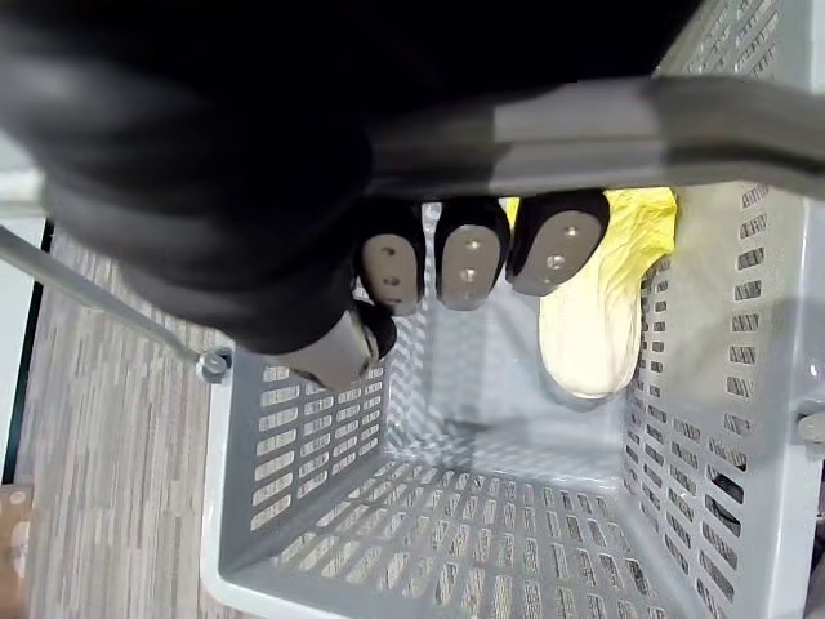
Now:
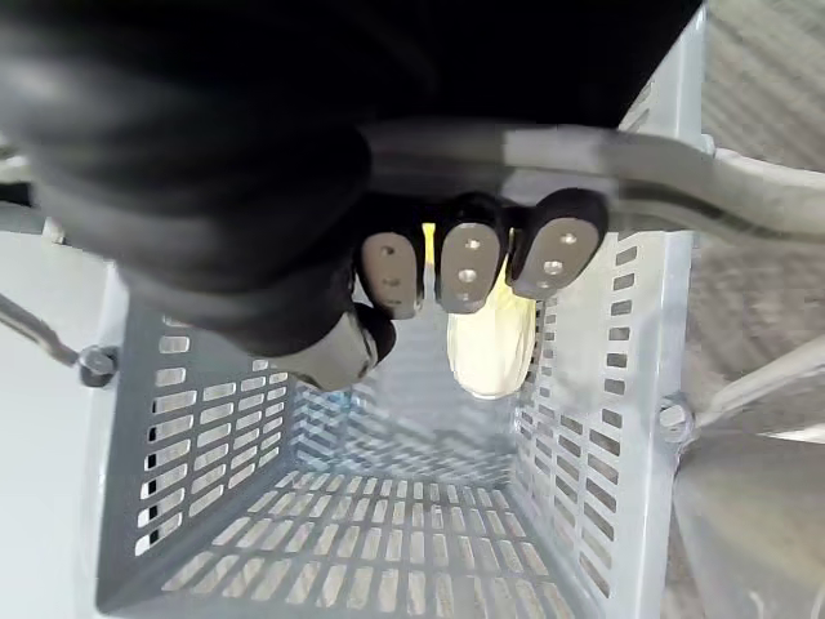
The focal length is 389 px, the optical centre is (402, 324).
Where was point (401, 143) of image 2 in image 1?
on the gripper
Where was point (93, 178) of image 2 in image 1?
on the gripper
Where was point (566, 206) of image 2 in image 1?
on the gripper
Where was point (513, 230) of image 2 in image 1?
on the gripper
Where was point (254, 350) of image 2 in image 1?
on the gripper
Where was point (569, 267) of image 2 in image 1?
on the gripper
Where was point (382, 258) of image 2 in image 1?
on the gripper
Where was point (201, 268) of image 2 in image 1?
on the gripper
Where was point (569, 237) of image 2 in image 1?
on the gripper
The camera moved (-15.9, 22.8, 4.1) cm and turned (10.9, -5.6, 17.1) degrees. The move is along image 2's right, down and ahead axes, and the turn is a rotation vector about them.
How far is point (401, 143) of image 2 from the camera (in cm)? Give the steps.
Same point in image 1: it moves with the camera, so can't triangulate
Depth ≈ 6.6 cm
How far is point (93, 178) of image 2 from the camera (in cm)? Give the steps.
Same point in image 1: it moves with the camera, so can't triangulate
Depth ≈ 4.5 cm
